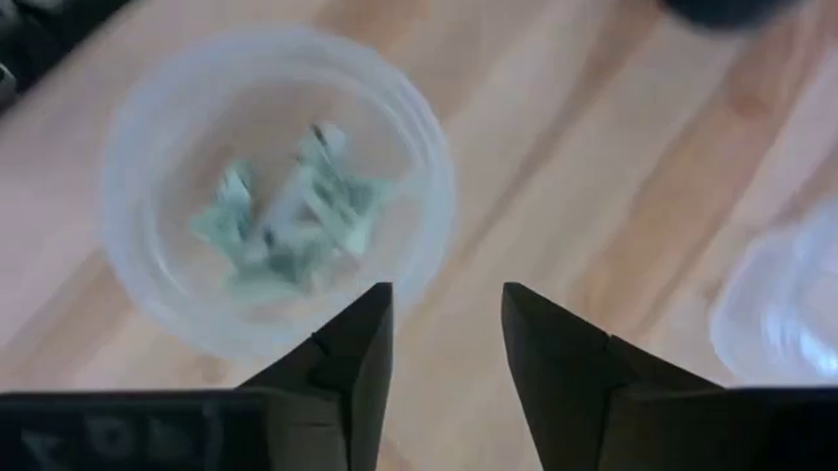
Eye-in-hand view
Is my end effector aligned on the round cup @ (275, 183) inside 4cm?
No
